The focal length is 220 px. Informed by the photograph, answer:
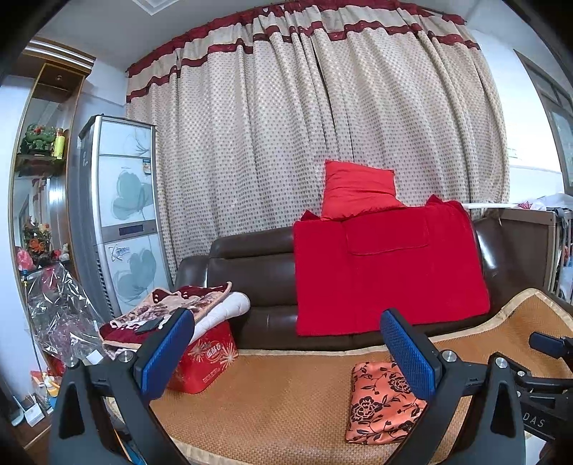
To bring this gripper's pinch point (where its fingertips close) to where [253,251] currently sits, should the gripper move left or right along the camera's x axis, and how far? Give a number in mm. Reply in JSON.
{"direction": "left", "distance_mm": 152}

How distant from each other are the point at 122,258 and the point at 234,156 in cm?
89.7

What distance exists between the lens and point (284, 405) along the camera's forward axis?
493 millimetres

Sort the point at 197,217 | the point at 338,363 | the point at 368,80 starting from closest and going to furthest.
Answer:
1. the point at 338,363
2. the point at 368,80
3. the point at 197,217

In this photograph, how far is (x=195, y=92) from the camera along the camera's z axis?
45.06 inches

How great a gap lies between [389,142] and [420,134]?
18.9 cm

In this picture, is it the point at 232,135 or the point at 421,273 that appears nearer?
the point at 421,273

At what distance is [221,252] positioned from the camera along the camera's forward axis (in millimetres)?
1097

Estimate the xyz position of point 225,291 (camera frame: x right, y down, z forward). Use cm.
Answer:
(-19.7, 15.2, 69.0)

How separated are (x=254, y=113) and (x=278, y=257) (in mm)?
814

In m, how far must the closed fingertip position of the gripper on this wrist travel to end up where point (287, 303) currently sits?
0.812

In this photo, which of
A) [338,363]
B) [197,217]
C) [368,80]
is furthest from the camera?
[197,217]

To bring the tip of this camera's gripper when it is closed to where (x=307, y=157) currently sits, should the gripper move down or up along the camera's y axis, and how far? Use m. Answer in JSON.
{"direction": "up", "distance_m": 0.480}

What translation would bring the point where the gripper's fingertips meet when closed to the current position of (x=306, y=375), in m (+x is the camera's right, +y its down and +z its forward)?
(0.066, 0.384, 0.487)

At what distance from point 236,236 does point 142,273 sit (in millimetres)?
671

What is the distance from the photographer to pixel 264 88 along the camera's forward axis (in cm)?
101.9

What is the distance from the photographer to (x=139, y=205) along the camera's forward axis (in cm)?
114.9

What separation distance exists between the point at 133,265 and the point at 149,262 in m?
0.125

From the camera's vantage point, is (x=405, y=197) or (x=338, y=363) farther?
(x=405, y=197)

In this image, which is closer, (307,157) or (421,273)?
(421,273)

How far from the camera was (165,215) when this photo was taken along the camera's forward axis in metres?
1.303

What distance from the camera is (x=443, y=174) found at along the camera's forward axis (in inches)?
36.88

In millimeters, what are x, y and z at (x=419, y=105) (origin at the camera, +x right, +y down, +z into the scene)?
(726, -757, 849)

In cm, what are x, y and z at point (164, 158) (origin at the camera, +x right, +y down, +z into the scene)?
(-81.9, -58.7, 125.0)

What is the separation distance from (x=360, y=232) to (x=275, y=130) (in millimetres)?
699

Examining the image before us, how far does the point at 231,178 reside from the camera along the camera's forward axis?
120.5 centimetres

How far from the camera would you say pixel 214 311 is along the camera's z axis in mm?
569
